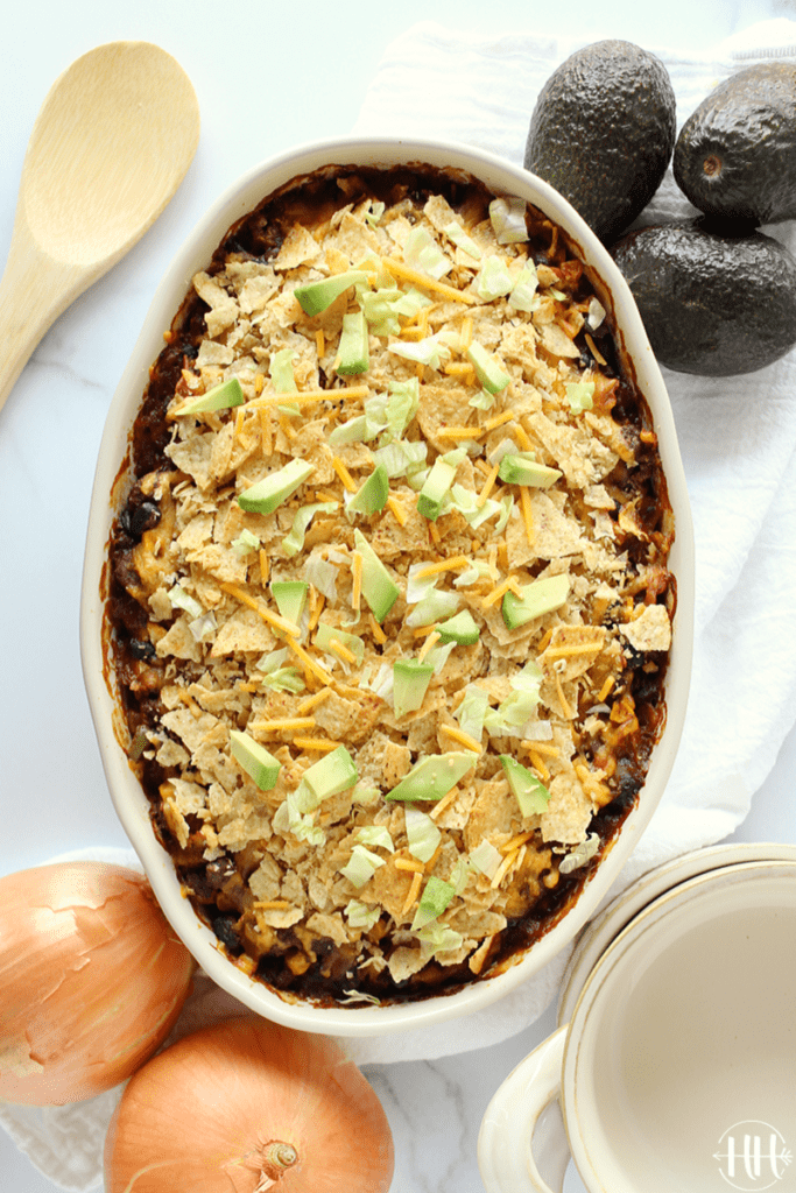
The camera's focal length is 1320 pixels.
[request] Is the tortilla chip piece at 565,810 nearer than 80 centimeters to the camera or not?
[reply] Yes
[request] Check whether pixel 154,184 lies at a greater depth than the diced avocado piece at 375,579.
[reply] Yes
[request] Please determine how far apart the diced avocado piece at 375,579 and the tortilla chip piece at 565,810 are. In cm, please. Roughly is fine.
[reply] 12
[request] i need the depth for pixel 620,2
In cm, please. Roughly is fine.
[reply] 61
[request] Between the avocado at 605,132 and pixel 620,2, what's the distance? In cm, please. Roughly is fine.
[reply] 13
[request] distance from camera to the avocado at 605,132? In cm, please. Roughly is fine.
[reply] 53
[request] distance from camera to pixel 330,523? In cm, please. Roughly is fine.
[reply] 50
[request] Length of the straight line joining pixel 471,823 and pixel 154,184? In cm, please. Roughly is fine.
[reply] 32
